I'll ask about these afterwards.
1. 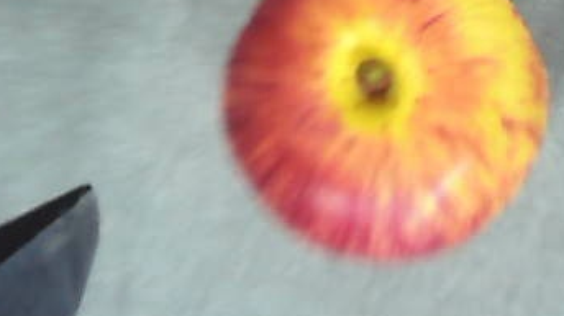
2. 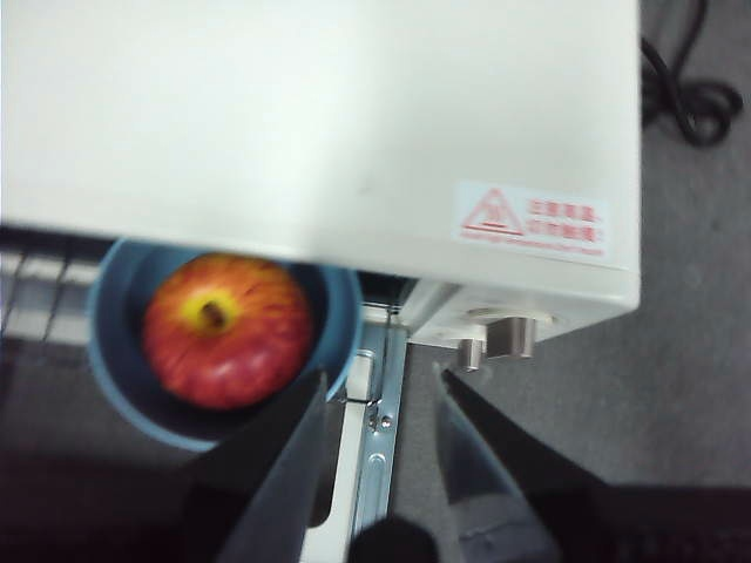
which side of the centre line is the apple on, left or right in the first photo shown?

right

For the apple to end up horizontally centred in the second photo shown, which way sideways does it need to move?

right

